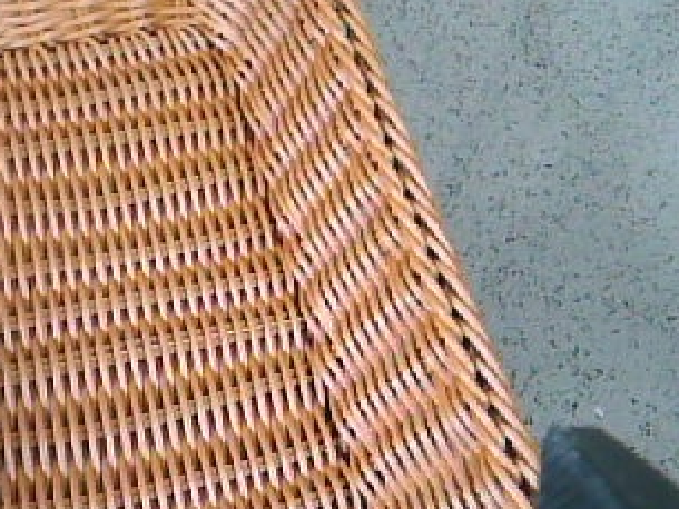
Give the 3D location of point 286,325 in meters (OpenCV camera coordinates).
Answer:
(-0.019, 0.025, 0.377)

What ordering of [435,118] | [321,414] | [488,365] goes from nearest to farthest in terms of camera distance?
[488,365], [321,414], [435,118]

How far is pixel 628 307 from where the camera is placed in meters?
0.415

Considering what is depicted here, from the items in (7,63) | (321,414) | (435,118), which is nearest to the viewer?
(321,414)

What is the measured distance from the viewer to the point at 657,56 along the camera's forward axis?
0.481 m

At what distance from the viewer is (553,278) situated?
1.370 feet

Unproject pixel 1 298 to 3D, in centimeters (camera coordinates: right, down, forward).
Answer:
(-11.5, 1.5, 36.6)

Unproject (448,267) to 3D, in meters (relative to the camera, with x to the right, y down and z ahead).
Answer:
(0.034, 0.004, 0.339)

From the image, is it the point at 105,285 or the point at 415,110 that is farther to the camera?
the point at 415,110

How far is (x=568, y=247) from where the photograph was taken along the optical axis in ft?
1.397

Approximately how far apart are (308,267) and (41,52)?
0.455ft

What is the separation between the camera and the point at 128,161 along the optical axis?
1.315 feet

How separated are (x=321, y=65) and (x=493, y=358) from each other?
12.5 cm

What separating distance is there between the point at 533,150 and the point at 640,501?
0.361 meters

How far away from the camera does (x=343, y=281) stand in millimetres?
366

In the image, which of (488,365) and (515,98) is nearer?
(488,365)

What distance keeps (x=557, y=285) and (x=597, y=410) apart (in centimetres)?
5.0

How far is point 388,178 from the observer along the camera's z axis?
354 millimetres

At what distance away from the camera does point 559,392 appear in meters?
0.395

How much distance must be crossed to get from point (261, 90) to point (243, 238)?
61 mm

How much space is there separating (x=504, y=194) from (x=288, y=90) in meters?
0.098

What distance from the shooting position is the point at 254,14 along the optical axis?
0.421m
